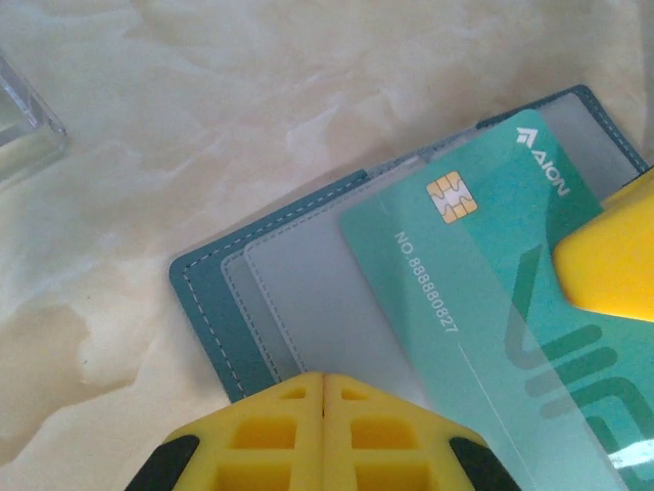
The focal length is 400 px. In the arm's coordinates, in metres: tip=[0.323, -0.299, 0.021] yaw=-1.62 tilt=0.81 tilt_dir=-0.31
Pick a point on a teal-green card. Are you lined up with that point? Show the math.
Teal-green card: pixel (544, 375)
Going straight down, the gripper lands at: (316, 394)
Gap right in the picture ≈ 0.043 m
Gap up in the picture ≈ 0.004 m
Picture right, in the arm's axes = (cos(yaw), sin(yaw)) = (cos(-1.62), sin(-1.62)) = (-0.049, -0.999)
Picture up, in the arm's axes = (-sin(yaw), cos(yaw)) = (0.999, -0.049)
Move = gap right × picture right + gap up × picture up = 0.043 × (-0.049, -0.999) + 0.004 × (0.999, -0.049) = (0.002, -0.043) m
Goal = tip + move = (0.323, -0.299) + (0.002, -0.043) = (0.325, -0.342) m
Distance to move = √(0.002² + (-0.043)²) = 0.043 m
Lined up (within 0.02 m)? 0.043 ≥ 0.02, so no
